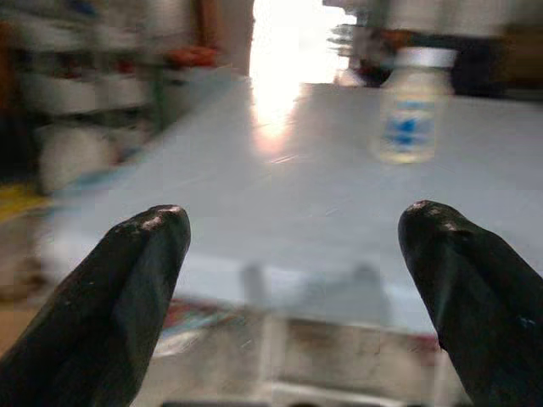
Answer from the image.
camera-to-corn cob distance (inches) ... Not in frame.
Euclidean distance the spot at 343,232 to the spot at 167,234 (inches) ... 8.5
